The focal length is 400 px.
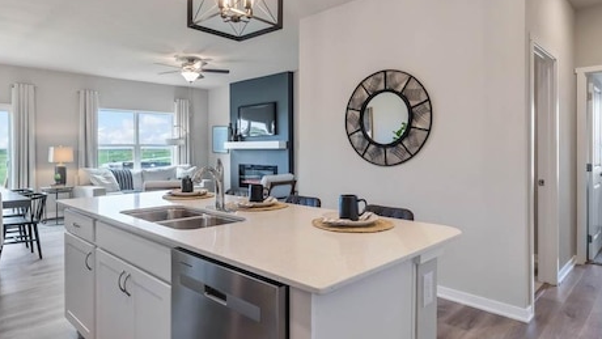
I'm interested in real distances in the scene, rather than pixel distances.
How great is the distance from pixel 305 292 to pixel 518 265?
2392 mm

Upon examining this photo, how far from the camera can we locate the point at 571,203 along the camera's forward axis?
13.7 feet

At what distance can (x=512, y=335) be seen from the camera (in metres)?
2.65

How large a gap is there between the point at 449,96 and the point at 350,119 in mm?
934

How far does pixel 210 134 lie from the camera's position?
933 centimetres

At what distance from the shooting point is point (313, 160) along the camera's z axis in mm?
4173

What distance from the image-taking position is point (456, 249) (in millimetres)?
3217

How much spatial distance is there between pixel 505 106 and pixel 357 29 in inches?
59.9

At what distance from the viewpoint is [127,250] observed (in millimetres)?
1828

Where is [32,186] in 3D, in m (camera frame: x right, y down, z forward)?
(-4.60, 0.29, 6.55)

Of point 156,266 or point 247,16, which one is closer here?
point 156,266

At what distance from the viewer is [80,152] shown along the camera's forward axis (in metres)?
7.14

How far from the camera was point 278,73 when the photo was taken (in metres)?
7.53

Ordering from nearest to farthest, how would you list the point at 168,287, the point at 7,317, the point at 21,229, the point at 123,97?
the point at 168,287
the point at 7,317
the point at 21,229
the point at 123,97

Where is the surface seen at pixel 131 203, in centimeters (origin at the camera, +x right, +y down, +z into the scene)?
(-109, 22, 249)

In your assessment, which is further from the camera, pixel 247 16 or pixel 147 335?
pixel 247 16

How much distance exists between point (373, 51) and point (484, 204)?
5.31 ft

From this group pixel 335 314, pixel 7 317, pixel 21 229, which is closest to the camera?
pixel 335 314

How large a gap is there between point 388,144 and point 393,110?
0.30 metres

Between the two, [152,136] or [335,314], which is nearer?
[335,314]

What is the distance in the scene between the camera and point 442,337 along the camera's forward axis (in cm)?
261

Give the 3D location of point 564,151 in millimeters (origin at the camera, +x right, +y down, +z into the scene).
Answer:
(2485, -170, 3925)

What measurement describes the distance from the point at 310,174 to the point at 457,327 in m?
2.02
